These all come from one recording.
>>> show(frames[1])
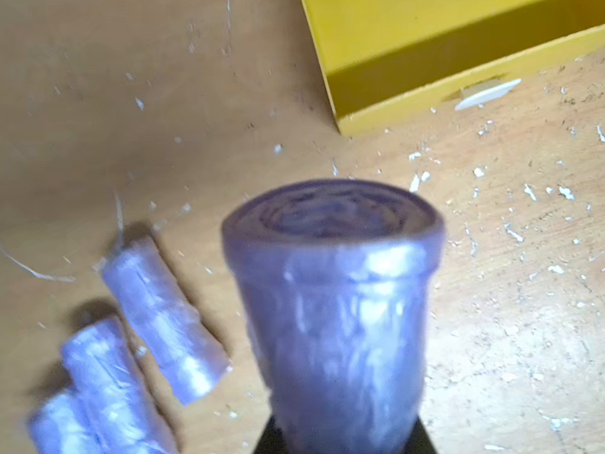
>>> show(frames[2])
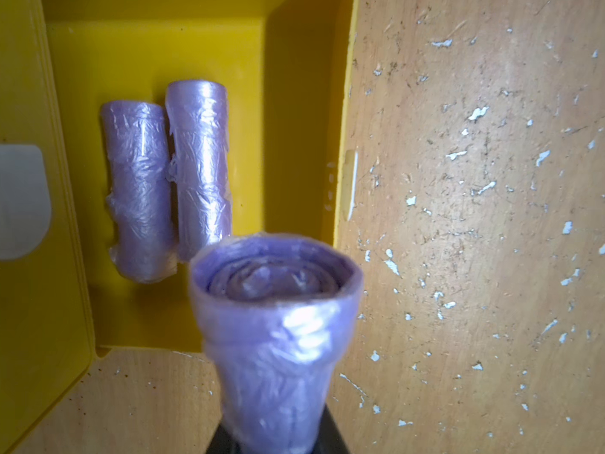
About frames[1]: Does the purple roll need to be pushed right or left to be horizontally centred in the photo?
right

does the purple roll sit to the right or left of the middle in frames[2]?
left

